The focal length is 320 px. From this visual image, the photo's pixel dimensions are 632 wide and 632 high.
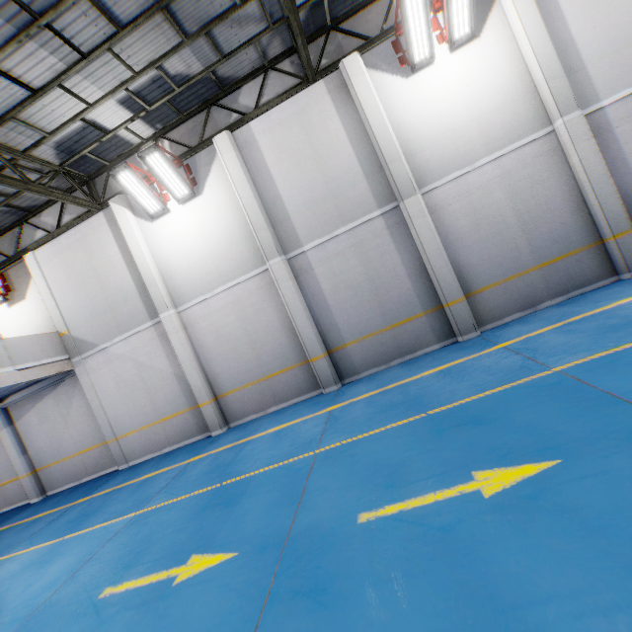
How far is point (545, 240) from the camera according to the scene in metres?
7.97

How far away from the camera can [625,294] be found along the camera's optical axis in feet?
21.6

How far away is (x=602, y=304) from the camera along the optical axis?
6.58m

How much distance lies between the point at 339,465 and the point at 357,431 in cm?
102

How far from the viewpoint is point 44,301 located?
10.8 m

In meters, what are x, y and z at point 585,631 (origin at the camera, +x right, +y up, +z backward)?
(1.51, -1.77, -1.77)

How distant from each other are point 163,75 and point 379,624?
35.1 ft

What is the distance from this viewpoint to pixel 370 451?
4.74 meters

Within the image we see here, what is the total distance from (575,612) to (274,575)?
2492 millimetres

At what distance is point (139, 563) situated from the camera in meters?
4.46

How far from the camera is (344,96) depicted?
852 cm

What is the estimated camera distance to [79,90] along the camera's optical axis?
7.35 metres

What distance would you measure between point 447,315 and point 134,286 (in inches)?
376

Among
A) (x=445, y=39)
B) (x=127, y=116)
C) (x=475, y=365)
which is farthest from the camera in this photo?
(x=127, y=116)

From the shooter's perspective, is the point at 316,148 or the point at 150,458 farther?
the point at 150,458

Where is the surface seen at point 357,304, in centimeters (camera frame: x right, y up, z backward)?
(119, 32, -894)

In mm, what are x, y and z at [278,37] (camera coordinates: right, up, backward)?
(-961, 7242, -8203)

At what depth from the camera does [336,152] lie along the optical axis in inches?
342

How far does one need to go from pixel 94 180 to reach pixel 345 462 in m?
11.3

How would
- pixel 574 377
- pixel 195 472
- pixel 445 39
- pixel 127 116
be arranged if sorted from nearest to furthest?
pixel 574 377 < pixel 195 472 < pixel 445 39 < pixel 127 116

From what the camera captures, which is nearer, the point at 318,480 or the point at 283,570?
the point at 283,570

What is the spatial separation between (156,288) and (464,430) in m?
9.16

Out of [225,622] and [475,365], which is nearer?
[225,622]
